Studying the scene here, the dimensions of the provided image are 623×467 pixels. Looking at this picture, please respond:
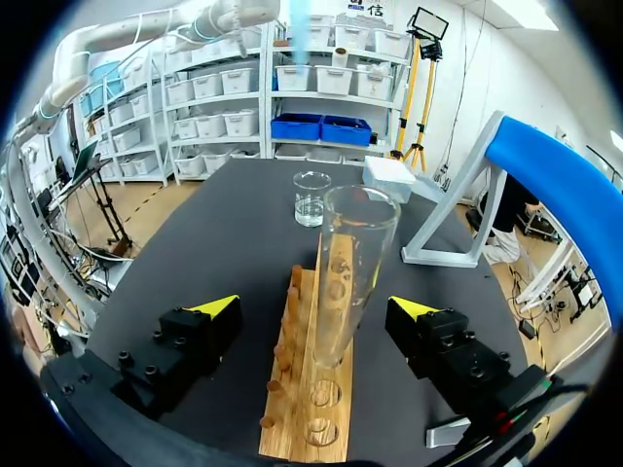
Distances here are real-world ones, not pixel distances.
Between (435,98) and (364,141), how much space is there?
1172 millimetres

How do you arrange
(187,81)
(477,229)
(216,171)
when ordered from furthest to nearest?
(187,81), (477,229), (216,171)

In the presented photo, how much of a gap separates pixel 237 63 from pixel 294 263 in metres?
2.343

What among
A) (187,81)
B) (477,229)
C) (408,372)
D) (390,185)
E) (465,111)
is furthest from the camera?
(465,111)

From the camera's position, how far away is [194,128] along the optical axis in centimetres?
169.0

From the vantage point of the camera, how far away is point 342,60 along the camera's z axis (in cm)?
111.6

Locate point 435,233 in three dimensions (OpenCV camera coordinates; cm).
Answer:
(25.3, 1.3, 38.1)

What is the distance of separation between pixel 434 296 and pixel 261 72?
6.034 feet

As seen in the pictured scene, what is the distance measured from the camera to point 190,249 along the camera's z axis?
305 millimetres

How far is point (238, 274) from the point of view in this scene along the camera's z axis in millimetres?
277

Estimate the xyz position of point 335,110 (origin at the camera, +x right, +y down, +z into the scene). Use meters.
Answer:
(0.213, -1.253, 1.948)

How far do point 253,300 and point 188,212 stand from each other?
272 mm

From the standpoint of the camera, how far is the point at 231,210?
0.401 metres

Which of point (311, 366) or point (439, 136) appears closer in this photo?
point (311, 366)

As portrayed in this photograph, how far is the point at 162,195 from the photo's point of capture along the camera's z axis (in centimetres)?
186.7

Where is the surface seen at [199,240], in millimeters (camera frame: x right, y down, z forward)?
(-207, 24, 324)

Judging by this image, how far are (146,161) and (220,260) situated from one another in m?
2.859

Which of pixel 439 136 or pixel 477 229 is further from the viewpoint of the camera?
pixel 439 136

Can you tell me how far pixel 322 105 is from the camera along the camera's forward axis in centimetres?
192.8

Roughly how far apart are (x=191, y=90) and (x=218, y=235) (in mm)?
2071

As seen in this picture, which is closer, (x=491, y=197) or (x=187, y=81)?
(x=491, y=197)

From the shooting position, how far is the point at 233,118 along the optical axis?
5.053ft

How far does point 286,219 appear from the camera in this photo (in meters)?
0.386
